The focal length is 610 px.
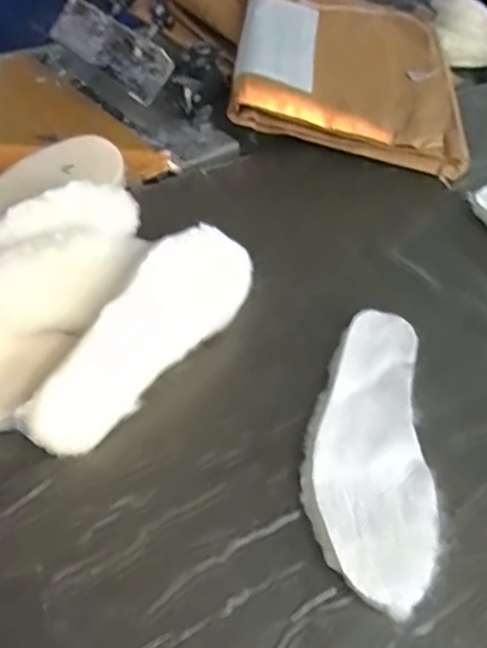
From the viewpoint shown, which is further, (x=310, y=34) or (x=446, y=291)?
(x=310, y=34)

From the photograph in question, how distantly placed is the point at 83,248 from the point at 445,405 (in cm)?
33.1

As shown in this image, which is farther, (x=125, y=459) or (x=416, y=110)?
(x=416, y=110)

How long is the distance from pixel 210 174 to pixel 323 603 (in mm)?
469

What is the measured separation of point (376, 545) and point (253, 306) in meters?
0.243

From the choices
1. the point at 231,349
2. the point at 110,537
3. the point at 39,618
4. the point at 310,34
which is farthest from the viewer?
the point at 310,34

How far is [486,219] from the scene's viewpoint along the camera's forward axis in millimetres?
665

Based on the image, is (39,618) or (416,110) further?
(416,110)

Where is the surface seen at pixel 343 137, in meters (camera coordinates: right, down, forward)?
(0.113, -0.211, 0.691)

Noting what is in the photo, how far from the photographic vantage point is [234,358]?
0.532 metres

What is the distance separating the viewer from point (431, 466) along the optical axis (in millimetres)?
472

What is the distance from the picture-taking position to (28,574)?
0.397 m

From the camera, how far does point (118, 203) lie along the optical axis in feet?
1.771

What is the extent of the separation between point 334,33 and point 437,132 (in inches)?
8.66

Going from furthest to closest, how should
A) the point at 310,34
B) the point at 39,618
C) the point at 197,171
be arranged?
the point at 310,34
the point at 197,171
the point at 39,618

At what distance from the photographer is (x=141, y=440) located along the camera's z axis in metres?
0.470

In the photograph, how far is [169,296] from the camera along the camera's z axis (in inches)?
19.76

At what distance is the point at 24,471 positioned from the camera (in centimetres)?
44.5

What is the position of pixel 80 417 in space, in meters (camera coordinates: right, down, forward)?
(-0.121, 0.069, 0.451)

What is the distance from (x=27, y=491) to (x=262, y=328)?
0.240 m

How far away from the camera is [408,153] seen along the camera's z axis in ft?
2.334

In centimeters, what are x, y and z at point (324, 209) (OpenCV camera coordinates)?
(8.9, -12.6, 67.1)

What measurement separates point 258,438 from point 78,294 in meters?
0.184
